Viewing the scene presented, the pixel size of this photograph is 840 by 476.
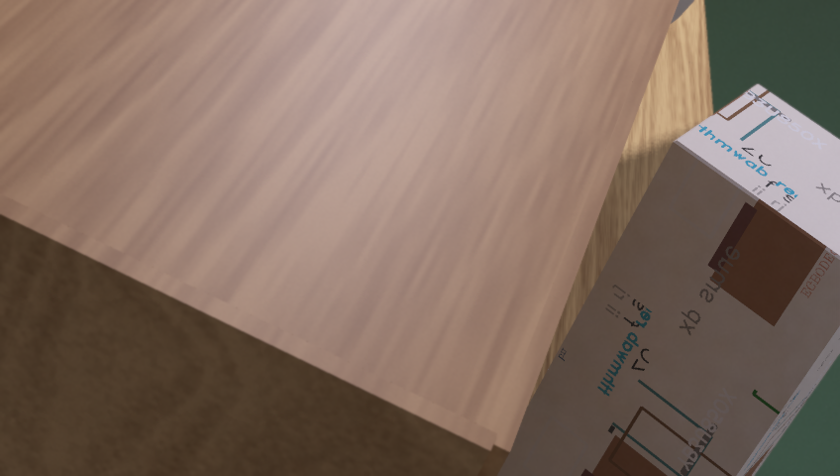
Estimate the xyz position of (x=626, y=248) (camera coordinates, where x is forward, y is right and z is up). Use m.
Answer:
(0.550, 0.069, -0.003)

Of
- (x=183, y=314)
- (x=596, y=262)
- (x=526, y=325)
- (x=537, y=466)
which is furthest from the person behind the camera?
(x=596, y=262)

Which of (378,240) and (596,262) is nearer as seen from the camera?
(378,240)

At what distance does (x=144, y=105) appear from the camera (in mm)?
347

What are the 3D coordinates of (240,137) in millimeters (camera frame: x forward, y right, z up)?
(350, -38, 22)

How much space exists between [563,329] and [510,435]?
1.445 ft

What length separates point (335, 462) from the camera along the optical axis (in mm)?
317

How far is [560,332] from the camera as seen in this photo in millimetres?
745

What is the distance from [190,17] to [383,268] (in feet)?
0.281

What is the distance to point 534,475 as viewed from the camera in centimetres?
61.1

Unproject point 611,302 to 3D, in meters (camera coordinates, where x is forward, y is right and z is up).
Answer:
(0.561, 0.066, -0.022)

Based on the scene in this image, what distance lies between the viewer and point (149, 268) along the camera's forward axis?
0.309 metres

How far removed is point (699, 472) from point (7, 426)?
0.294 m

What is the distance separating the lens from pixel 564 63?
42.0 centimetres

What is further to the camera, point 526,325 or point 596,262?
point 596,262

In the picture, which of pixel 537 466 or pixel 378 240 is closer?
pixel 378 240

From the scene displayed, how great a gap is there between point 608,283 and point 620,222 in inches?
10.68

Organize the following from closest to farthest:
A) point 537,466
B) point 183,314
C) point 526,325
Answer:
point 183,314, point 526,325, point 537,466

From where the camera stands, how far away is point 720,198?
52.2 centimetres

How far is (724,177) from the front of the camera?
1.701 ft

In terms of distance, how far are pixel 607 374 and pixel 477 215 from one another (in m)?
0.228

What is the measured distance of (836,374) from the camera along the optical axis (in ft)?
6.852

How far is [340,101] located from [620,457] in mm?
253
